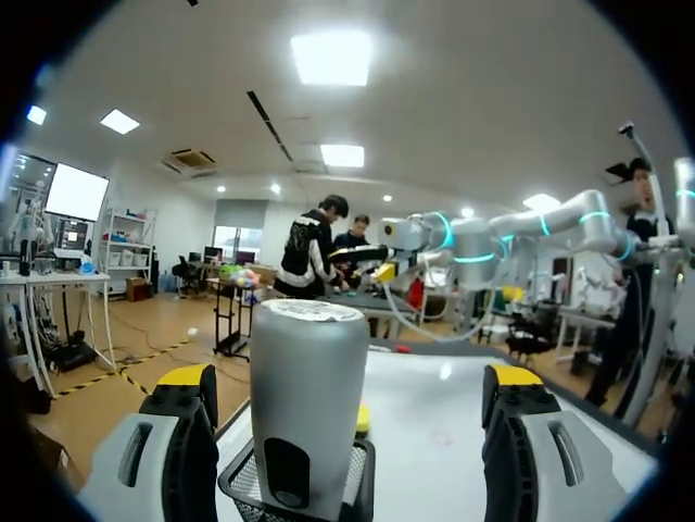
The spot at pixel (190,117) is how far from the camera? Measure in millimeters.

Looks like 1824 millimeters.

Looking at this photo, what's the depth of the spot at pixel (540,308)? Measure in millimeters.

The depth is 2039 millimeters.

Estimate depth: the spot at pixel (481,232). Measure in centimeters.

The depth is 47.7 centimeters.

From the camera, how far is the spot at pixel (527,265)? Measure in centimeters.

The camera is 397.0 centimeters from the spot at pixel (527,265).

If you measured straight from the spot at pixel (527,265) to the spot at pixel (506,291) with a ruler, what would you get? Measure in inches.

approx 32.3 inches

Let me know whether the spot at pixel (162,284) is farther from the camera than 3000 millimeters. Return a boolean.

True

